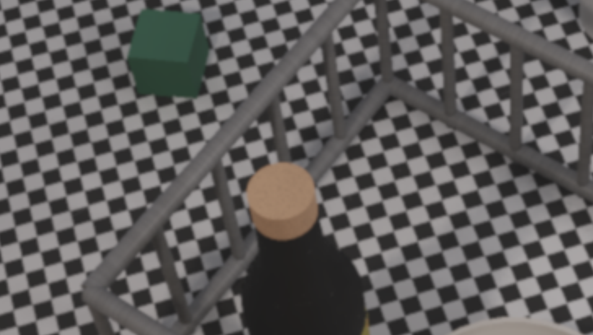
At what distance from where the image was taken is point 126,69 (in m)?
1.08

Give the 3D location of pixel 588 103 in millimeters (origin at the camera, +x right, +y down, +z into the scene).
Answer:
(160, -35, 912)

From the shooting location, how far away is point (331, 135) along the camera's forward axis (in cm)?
103.7

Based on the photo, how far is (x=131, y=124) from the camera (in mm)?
1057

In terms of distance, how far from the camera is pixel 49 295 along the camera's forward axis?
994 mm

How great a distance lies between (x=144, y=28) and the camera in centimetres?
104.9

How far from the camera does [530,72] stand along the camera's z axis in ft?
3.44

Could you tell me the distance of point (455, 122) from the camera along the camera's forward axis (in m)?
1.02

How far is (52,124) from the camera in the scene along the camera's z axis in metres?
1.06

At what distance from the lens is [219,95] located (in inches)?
41.84
